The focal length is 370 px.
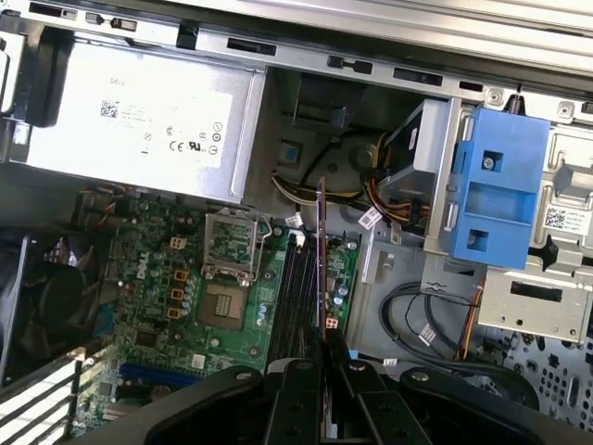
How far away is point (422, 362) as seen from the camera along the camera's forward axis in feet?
1.151

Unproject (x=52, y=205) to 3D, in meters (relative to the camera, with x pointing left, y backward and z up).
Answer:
(0.176, -0.260, 0.015)

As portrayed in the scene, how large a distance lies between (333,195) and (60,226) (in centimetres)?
22.6

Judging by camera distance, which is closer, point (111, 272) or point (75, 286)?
point (75, 286)

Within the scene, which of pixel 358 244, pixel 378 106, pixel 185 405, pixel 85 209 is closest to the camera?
pixel 185 405

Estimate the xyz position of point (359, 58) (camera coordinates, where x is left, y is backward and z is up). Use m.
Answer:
(-0.034, -0.199, 0.091)

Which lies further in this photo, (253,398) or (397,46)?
(397,46)

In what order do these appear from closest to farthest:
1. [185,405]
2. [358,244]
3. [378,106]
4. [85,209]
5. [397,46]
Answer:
[185,405]
[397,46]
[378,106]
[85,209]
[358,244]

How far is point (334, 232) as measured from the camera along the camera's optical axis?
0.360 meters

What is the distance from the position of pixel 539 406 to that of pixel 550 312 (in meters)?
0.134

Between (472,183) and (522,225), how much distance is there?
3.5 centimetres

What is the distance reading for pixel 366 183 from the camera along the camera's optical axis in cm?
31.8

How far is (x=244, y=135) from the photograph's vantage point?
20.9cm

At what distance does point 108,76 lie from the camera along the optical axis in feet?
0.691

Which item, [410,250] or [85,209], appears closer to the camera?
[85,209]

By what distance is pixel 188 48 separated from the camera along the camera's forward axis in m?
0.202

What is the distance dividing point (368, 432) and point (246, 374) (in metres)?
0.041

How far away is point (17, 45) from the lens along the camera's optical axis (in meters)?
0.198

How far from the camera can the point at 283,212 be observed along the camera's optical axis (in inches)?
14.24

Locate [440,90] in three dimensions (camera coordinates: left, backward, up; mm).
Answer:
(-78, -199, 74)

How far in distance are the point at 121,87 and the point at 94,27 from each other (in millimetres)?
33

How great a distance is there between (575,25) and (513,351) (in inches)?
10.30

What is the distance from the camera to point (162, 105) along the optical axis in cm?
21.0
